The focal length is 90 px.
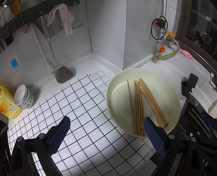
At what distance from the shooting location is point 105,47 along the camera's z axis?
0.42 meters

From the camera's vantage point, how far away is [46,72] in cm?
41.4

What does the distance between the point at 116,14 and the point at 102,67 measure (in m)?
0.31

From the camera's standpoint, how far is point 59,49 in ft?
1.30

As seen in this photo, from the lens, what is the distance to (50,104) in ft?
1.16

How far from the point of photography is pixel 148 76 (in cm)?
39.1

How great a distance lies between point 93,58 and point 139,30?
33.8 centimetres

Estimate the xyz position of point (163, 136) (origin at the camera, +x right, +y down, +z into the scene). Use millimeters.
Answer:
(51, 44, 64)

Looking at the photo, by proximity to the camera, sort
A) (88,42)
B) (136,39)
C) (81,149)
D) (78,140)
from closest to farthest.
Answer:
(81,149) < (78,140) < (136,39) < (88,42)

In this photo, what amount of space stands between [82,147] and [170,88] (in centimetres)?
41.7

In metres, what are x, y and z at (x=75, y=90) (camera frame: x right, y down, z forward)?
(-0.152, 0.011, 0.400)

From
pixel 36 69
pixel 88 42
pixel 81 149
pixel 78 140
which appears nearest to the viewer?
pixel 81 149

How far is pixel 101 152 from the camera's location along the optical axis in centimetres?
24.5

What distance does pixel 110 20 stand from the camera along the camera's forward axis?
29.0 centimetres

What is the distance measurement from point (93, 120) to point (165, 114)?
28.5 centimetres

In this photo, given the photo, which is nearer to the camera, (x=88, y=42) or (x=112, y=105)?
(x=112, y=105)

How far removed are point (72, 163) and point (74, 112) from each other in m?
0.20

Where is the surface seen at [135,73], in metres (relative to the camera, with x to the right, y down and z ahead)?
(0.122, -0.063, 0.393)

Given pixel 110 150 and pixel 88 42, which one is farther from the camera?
pixel 88 42

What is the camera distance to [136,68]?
376 mm

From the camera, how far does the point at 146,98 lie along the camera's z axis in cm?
34.3

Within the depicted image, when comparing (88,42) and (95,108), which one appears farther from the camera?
(88,42)

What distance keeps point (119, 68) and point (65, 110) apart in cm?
31.3
